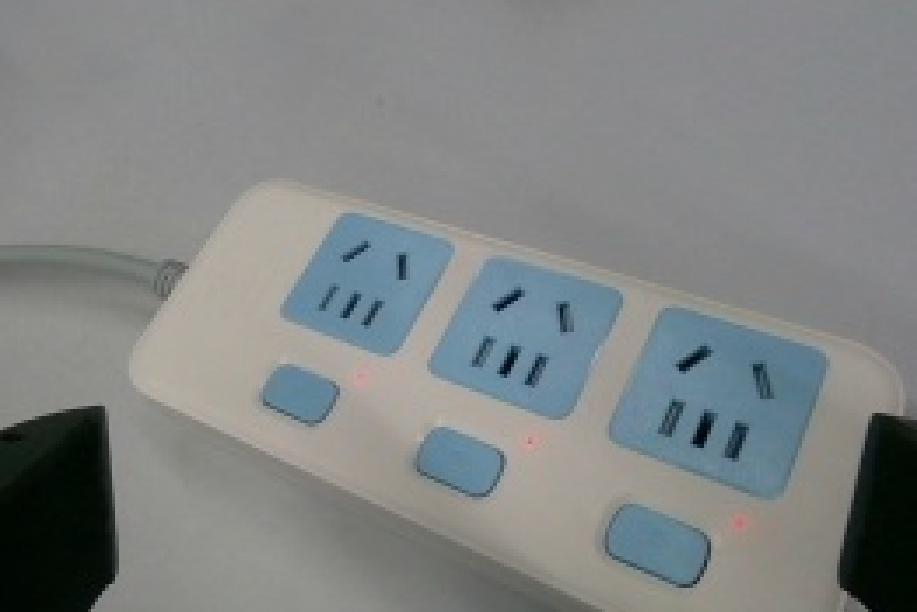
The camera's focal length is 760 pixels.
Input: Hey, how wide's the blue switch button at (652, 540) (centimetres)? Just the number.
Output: 1.1
